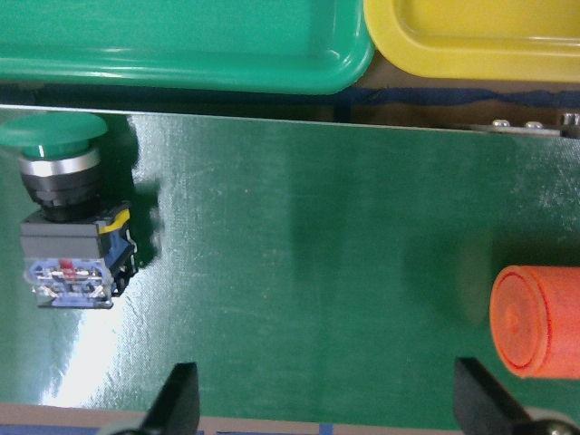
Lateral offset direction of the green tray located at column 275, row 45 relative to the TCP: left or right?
Left.
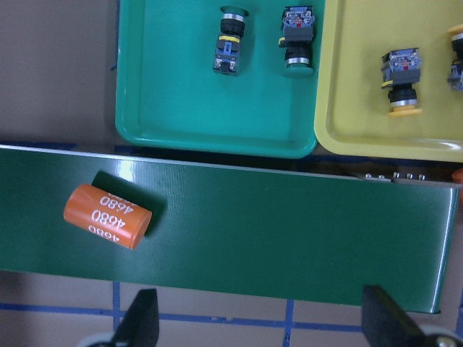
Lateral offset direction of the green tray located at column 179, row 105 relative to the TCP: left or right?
Left.
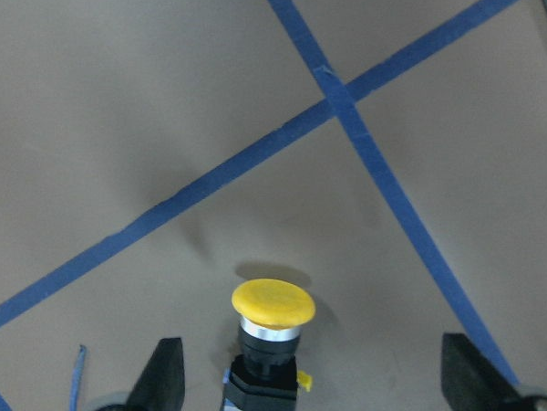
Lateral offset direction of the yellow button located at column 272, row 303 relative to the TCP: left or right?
Left.
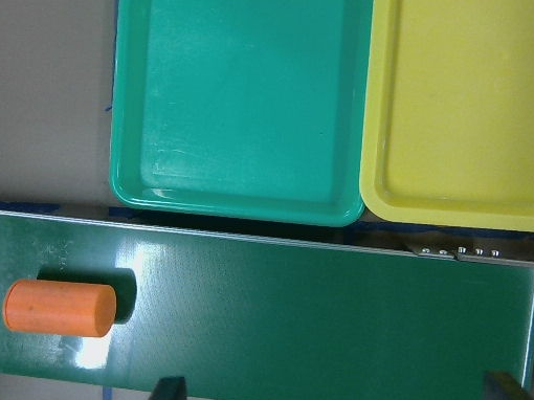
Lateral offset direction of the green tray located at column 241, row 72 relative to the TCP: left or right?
Left.
